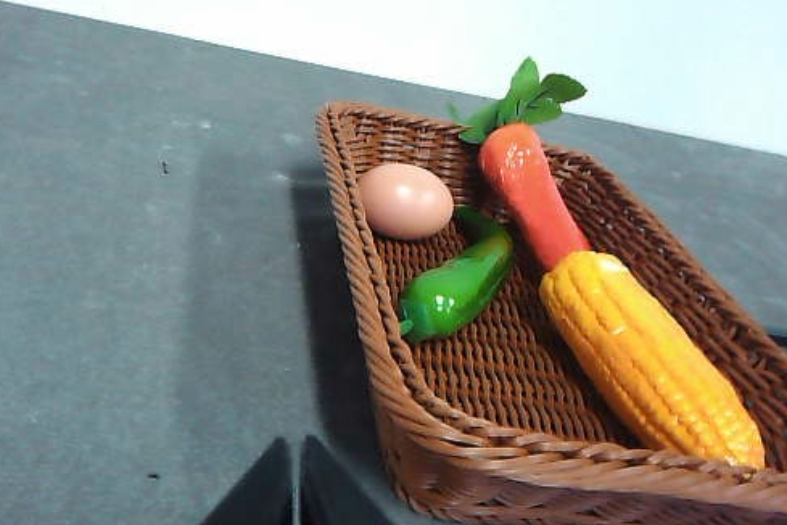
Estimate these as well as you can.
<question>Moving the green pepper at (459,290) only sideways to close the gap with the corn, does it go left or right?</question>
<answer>Right</answer>
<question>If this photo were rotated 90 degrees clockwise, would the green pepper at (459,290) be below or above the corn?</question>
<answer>Above</answer>
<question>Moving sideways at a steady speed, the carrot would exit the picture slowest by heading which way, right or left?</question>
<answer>Left</answer>
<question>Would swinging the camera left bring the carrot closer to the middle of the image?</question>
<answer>No</answer>
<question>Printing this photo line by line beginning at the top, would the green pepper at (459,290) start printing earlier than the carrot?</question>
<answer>No</answer>
